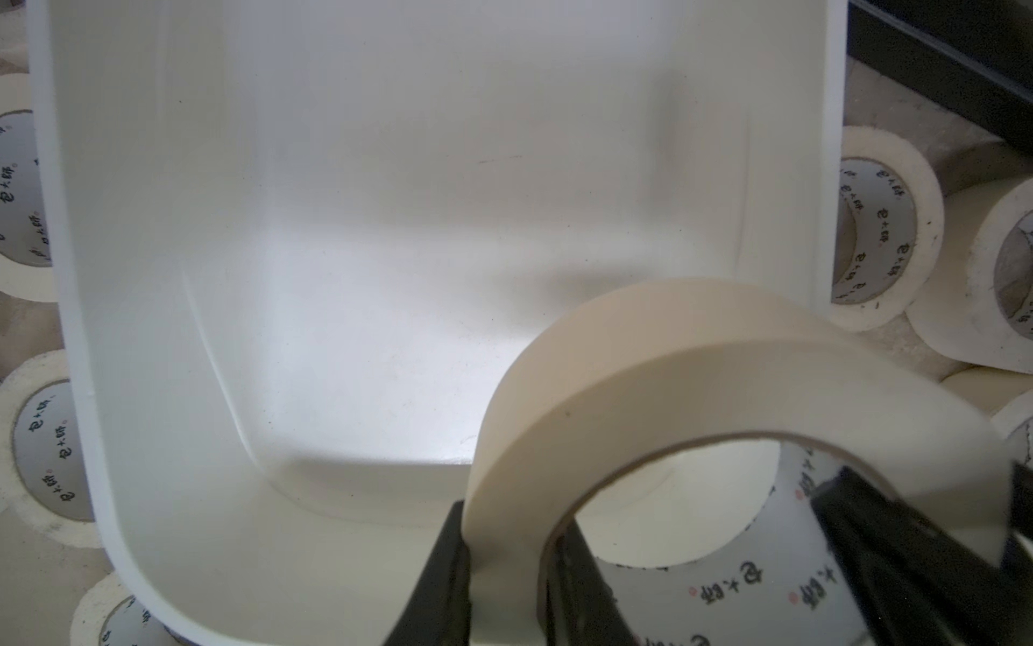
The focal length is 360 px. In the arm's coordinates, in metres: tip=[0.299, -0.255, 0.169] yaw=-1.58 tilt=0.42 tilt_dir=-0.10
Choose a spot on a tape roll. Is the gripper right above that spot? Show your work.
Tape roll: pixel (891, 200)
Going straight down, the gripper lands at: (512, 522)
Offset right in the image ~ 0.241 m
Offset up in the image ~ 0.111 m
Image right, in the arm's axes = (cos(yaw), sin(yaw)) = (cos(-1.58), sin(-1.58)) = (-0.009, -1.000)
Image up, in the arm's axes = (-sin(yaw), cos(yaw)) = (1.000, -0.009)
Move = offset right * image right + offset up * image up = 0.241 * (-0.009, -1.000) + 0.111 * (1.000, -0.009) = (0.109, -0.242) m
New position = tip + move = (0.299, -0.255) + (0.109, -0.242) = (0.408, -0.497) m
Length of the move = sqrt(0.109**2 + (-0.242)**2) = 0.265 m
Lined up (within 0.02 m)? 0.265 >= 0.02, so no
